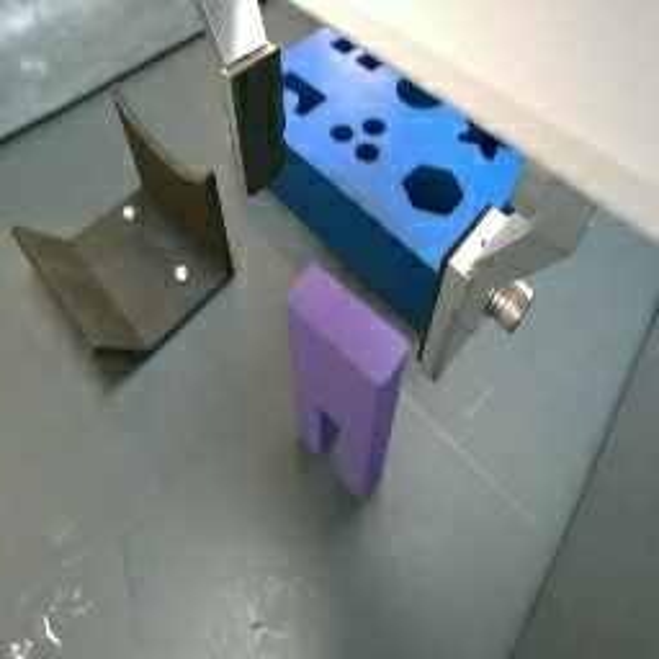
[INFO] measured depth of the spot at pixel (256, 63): 128 millimeters.
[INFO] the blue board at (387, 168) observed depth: 292 millimeters.
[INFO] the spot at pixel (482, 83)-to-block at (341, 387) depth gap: 104 millimeters.
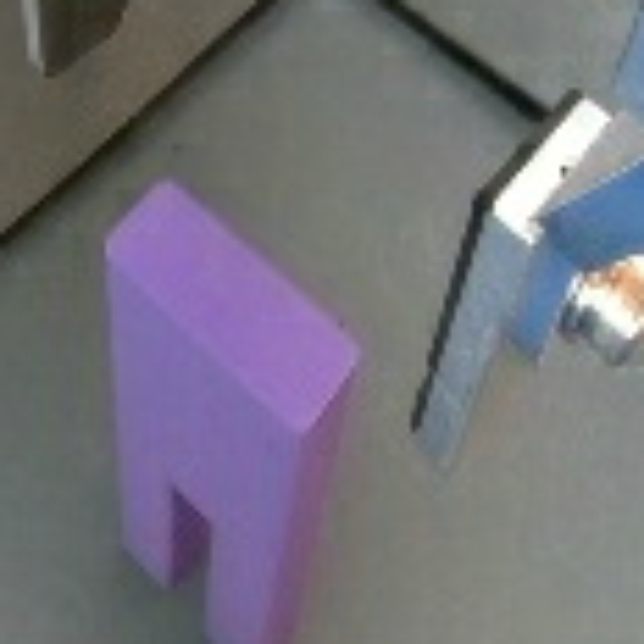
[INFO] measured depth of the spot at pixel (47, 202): 310 millimeters.
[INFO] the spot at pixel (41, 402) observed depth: 272 millimeters.
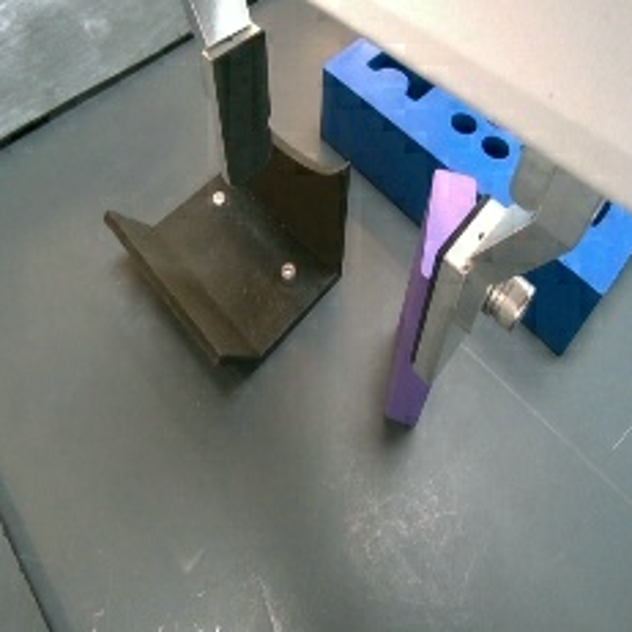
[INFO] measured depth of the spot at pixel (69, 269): 302 millimeters.
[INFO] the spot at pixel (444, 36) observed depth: 73 millimeters.
